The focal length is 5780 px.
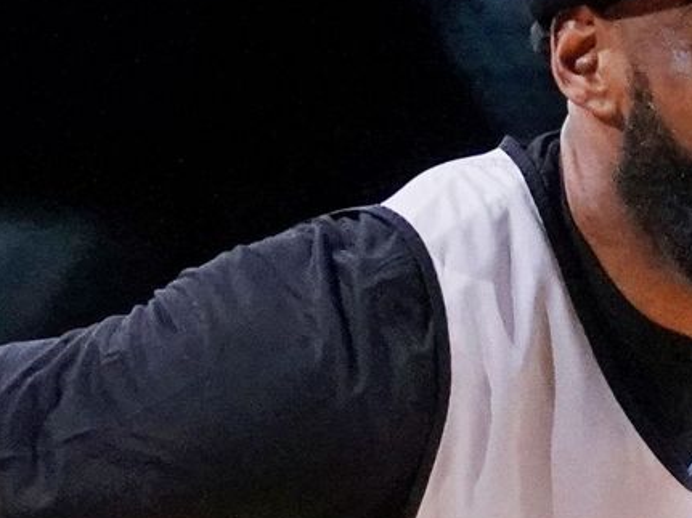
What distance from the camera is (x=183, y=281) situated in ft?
15.5

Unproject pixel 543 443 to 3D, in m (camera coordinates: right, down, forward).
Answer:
(0.17, 0.16, 4.87)

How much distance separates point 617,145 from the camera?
16.4 feet

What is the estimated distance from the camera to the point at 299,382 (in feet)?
14.8

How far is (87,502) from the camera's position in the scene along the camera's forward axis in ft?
14.7

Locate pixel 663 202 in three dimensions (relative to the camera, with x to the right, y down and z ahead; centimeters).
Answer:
(27, -5, 488)

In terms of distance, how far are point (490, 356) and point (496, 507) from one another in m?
0.13

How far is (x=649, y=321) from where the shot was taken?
5000 mm

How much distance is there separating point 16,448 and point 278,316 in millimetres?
238

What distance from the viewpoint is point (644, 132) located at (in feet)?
16.1

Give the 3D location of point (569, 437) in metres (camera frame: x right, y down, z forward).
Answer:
(0.19, 0.15, 4.87)

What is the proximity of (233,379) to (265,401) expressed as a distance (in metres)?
0.03

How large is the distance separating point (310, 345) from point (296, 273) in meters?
0.13

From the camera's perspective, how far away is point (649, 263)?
16.2ft

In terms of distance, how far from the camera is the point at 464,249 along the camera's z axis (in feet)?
15.9

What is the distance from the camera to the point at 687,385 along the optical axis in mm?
5006

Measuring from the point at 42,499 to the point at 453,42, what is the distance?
1232cm
